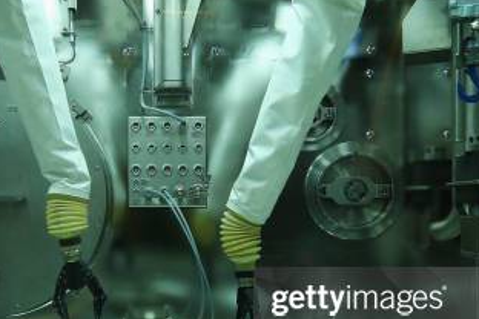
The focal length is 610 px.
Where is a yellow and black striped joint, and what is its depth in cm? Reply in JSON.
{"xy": [240, 241], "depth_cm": 189.0}
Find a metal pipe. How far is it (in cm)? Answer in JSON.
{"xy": [169, 13], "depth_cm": 236.4}
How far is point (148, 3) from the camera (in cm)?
240.3
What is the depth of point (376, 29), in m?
2.466
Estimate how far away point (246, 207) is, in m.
1.842
